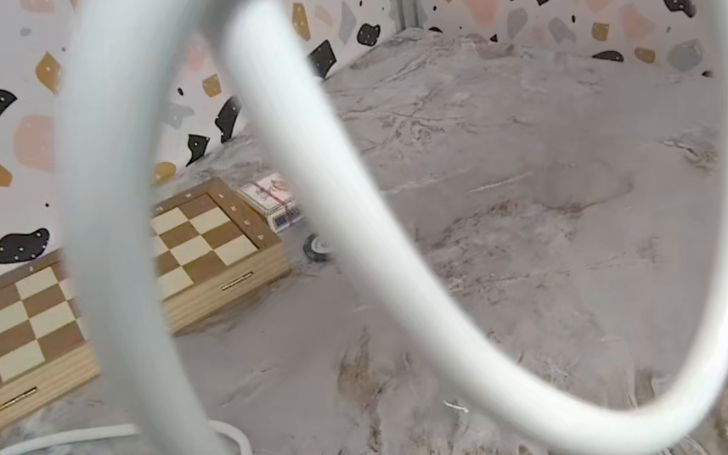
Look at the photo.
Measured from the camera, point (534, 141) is 564 millimeters away.
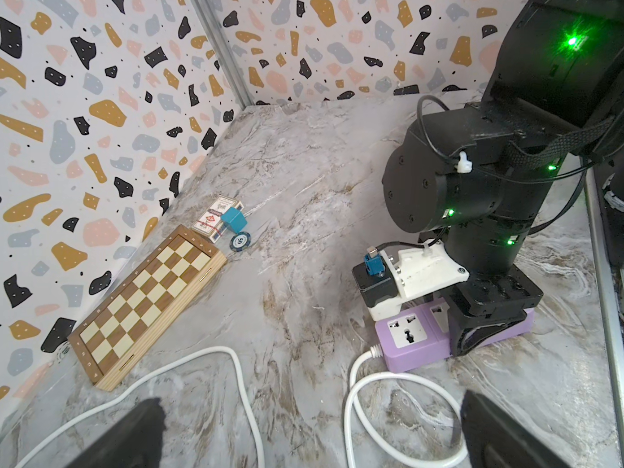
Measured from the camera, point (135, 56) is 585 millimeters away.
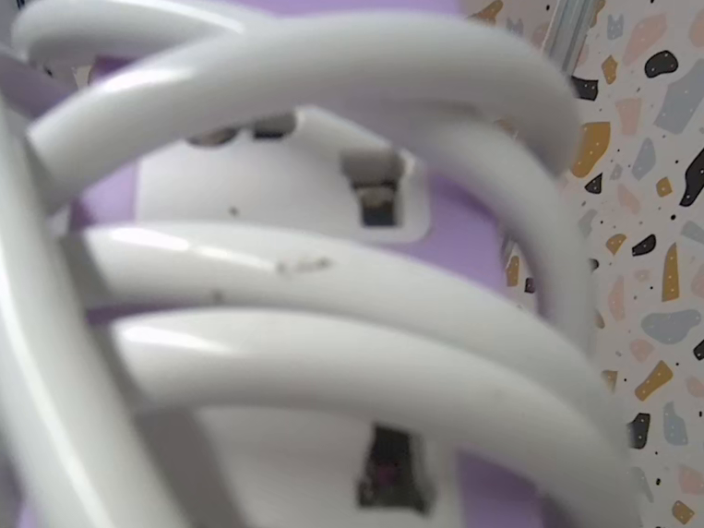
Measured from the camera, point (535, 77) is 69 millimeters away.
